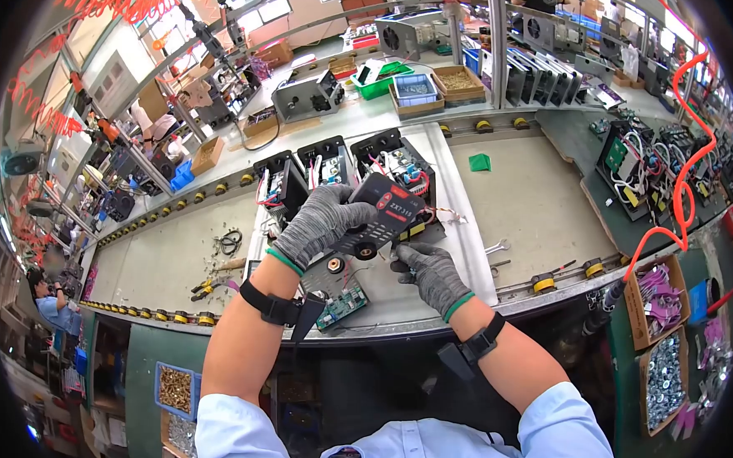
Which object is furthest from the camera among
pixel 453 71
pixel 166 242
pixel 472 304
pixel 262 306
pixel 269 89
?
pixel 269 89

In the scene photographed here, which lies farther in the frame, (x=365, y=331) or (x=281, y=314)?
(x=365, y=331)

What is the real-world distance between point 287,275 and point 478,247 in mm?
388

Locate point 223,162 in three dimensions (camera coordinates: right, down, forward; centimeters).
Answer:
(-63.1, -29.3, 97.3)

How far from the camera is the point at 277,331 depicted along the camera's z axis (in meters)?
0.303

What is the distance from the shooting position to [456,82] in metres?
0.793

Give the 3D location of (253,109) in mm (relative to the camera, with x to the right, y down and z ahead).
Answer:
(-750, -793, 1436)

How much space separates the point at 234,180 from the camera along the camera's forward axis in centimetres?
93.8

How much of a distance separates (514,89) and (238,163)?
43.61 inches

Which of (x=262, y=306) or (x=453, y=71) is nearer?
(x=262, y=306)

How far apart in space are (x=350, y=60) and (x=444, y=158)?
4.060ft

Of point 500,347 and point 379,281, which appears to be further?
point 379,281

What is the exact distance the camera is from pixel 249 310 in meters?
0.277

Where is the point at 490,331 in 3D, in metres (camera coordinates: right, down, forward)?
(0.175, 0.145, 0.309)

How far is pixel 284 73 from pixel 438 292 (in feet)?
6.036

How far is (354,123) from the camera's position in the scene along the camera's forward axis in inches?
33.57

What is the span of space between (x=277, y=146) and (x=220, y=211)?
0.352 m

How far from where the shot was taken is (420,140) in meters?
0.716

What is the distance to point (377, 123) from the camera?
825mm

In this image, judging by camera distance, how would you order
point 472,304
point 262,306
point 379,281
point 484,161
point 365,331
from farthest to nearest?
point 484,161, point 379,281, point 365,331, point 472,304, point 262,306

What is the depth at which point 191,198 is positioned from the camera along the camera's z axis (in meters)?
0.974

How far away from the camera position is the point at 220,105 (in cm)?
117.1

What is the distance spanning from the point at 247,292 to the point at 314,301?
9.2 centimetres
